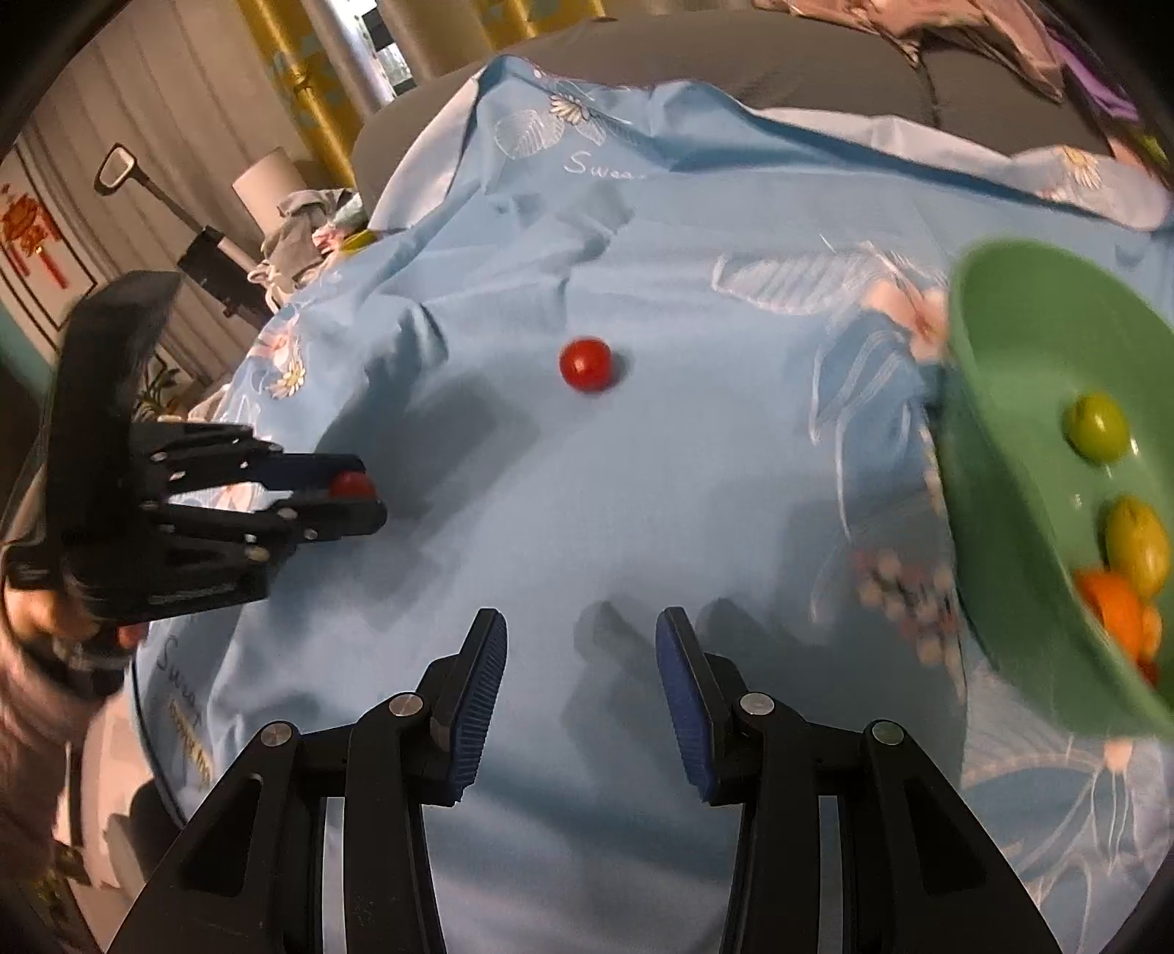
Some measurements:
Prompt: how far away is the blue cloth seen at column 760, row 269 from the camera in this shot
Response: Depth: 19.7 centimetres.

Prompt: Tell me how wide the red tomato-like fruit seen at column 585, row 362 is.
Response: Roughly 2.5 centimetres.

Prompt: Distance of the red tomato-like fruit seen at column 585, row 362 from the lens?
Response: Roughly 21.0 centimetres from the viewpoint.

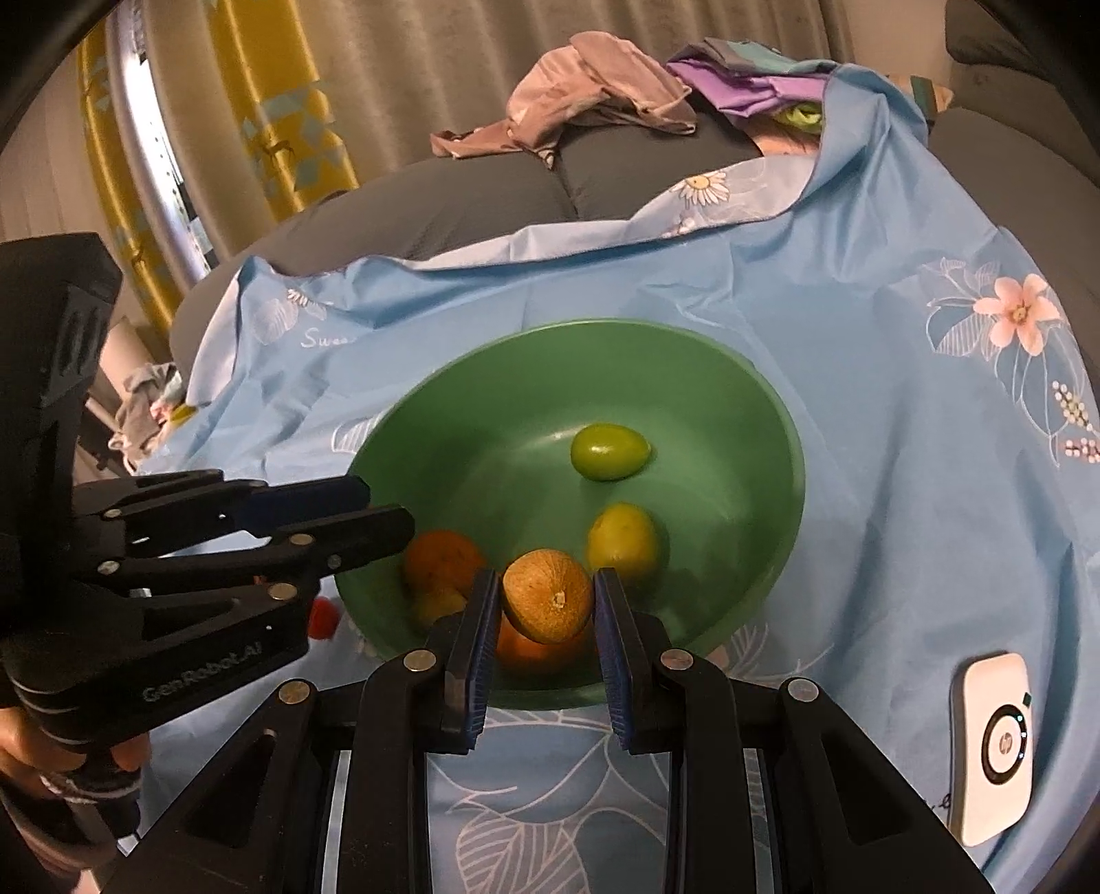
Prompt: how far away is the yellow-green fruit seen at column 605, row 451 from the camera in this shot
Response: Depth: 23.7 centimetres.

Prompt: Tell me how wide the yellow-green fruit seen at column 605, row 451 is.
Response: Roughly 3.2 centimetres.

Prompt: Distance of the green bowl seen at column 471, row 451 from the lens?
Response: Roughly 26.5 centimetres from the viewpoint.

